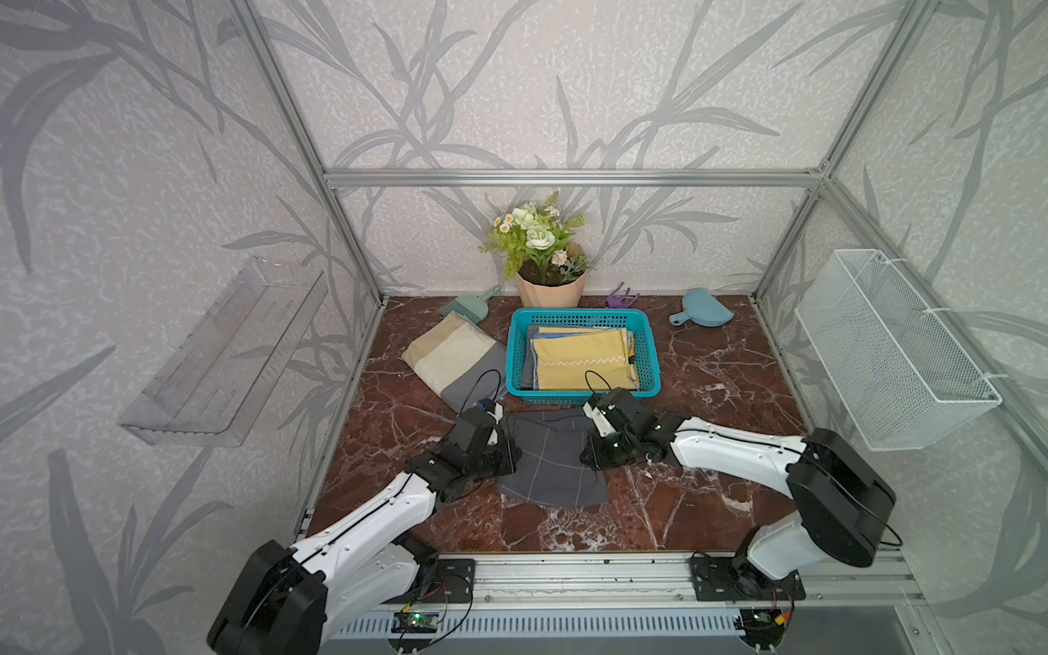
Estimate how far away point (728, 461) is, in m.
0.541
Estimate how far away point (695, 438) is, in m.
0.590
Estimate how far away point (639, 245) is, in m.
1.155
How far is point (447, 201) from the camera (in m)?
1.033
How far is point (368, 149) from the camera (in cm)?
93.2
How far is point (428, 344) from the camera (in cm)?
107.6
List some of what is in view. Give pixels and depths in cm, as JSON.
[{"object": "blue dustpan", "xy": [700, 306], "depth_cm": 120.2}, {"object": "artificial flowering plant", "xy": [533, 240], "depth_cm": 91.4}]
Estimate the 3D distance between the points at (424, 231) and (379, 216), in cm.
11.9
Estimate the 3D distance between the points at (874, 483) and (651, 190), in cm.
77.9
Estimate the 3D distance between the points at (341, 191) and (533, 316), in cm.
57.2
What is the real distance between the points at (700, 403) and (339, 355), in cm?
95.0
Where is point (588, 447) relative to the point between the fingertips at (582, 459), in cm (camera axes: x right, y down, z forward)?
0.8, -3.5, -3.6
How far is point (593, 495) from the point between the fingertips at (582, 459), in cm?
7.7
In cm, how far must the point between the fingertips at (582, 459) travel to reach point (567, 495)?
8.0
